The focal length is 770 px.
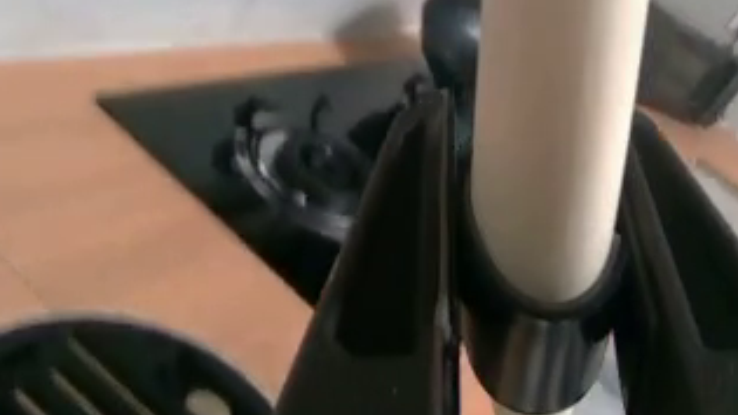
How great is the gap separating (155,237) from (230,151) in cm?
13.0

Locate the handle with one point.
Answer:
[558, 57]

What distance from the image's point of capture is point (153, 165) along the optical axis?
717 millimetres

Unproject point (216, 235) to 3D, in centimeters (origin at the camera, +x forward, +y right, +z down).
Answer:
(69.9, -13.1, 2.4)

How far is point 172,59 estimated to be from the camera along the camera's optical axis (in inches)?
33.75

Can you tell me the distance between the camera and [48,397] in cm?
27.8

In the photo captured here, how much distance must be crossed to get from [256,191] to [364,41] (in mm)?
508

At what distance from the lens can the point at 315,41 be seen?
108.1 centimetres

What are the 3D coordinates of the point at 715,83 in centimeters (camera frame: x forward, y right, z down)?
(170.4, 81.6, -29.1)

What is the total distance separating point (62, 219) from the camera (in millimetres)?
628

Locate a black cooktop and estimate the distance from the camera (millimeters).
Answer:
(272, 151), 741 millimeters

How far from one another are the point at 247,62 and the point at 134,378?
26.61 inches

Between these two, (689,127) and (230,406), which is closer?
(230,406)

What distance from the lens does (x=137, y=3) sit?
79.3cm

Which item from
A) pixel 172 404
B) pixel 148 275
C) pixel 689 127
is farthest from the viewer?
pixel 689 127

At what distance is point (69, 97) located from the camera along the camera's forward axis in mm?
723

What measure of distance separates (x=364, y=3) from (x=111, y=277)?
0.626 metres

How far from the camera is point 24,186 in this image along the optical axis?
2.071 ft
